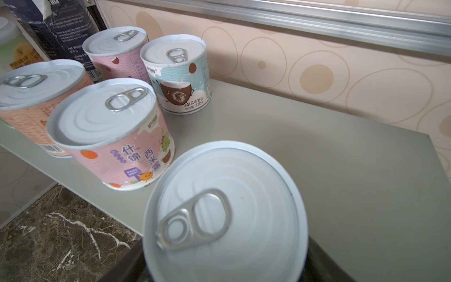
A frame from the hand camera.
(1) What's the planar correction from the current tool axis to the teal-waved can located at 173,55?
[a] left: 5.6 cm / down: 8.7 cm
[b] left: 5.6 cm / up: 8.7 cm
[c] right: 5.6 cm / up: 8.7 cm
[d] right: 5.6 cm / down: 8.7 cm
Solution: b
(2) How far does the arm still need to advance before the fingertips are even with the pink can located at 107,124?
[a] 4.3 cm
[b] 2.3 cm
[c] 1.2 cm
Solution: a
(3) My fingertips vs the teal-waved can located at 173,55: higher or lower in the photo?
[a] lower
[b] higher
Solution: a
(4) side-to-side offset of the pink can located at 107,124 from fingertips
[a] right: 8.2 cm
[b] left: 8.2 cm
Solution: b
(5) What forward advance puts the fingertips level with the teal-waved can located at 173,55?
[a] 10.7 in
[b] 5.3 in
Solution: b
